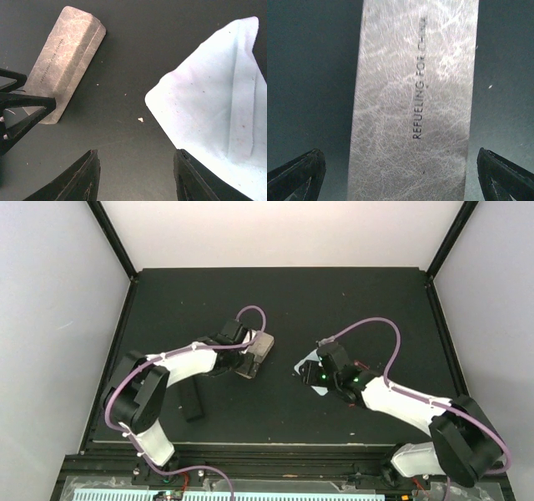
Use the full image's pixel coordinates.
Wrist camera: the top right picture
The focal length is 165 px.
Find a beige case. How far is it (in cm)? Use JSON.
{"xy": [413, 83], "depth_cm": 8.9}
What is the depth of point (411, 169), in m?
0.087
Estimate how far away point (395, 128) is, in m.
0.088
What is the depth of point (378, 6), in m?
0.088
